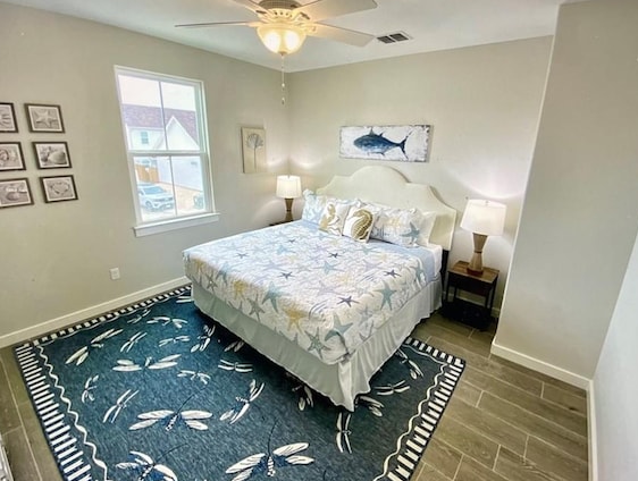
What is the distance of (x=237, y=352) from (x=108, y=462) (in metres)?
1.03

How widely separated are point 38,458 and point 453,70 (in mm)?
4138

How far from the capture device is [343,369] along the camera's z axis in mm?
1909

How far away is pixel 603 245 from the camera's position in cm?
200

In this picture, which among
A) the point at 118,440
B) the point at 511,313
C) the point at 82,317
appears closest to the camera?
the point at 118,440

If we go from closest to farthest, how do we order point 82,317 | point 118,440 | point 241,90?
point 118,440 < point 82,317 < point 241,90

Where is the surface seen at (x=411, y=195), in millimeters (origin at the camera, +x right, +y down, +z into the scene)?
(1008, -483, 3416)

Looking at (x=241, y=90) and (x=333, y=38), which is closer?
(x=333, y=38)

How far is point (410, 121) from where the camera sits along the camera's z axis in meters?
3.38

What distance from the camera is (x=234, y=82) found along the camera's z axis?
3738 mm

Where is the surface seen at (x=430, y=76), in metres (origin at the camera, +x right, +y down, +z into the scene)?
(1.12, -1.63, 3.15)

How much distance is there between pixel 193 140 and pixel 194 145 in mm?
61

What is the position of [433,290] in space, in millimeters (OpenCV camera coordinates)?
(1109, 491, 3028)

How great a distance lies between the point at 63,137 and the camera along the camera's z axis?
2657mm

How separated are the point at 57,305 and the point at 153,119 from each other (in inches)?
76.4

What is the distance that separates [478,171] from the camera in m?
3.01

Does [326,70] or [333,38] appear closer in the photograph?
[333,38]

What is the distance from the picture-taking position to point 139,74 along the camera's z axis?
119 inches

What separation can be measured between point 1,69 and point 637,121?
4141mm

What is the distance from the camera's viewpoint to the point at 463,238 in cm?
321

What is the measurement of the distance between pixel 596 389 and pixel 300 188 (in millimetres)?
3504

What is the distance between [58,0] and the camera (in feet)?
7.44
